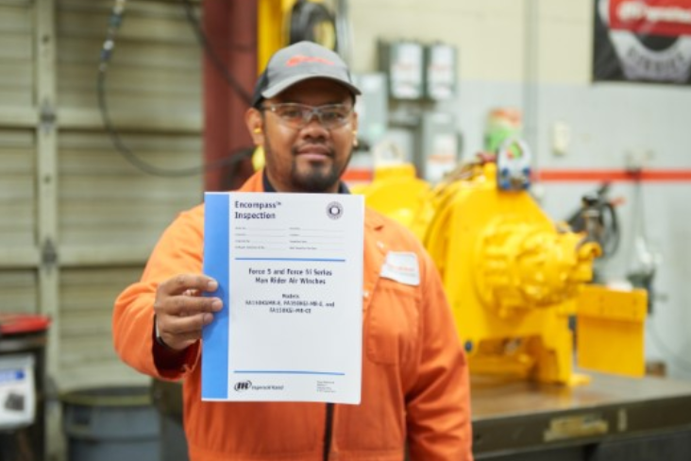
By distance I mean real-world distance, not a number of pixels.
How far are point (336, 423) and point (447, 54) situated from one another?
3416mm

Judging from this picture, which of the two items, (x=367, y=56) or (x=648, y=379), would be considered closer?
(x=648, y=379)

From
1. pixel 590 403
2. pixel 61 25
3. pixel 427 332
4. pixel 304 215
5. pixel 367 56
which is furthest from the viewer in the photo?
pixel 367 56

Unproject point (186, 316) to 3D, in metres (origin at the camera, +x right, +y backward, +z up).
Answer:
(-0.24, -1.37, -0.13)

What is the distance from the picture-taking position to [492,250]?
250cm

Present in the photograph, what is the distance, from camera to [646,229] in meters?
5.52

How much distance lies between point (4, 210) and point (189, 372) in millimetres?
2770

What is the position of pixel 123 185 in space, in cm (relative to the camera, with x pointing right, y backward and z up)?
(-102, -413, 21)

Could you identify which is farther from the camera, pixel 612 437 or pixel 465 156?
pixel 465 156

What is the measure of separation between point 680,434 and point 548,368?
0.41 metres

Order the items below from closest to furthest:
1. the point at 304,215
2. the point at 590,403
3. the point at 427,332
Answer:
the point at 304,215 → the point at 427,332 → the point at 590,403

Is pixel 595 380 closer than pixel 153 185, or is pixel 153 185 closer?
pixel 595 380

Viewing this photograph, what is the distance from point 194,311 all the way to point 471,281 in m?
1.29

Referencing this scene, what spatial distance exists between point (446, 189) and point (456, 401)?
3.12 ft

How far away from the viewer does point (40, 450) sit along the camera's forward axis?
3.51m

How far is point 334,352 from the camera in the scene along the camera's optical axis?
1450 mm

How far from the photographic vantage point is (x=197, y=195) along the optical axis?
4.26m

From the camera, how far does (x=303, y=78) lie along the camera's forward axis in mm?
1692

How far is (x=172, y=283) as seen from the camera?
1.37m

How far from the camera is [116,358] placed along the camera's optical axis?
4.15 m

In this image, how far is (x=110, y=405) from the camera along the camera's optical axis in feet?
11.8

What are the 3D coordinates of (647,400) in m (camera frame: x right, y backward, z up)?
(0.84, -2.46, -0.47)

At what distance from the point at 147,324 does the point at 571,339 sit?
1.63m
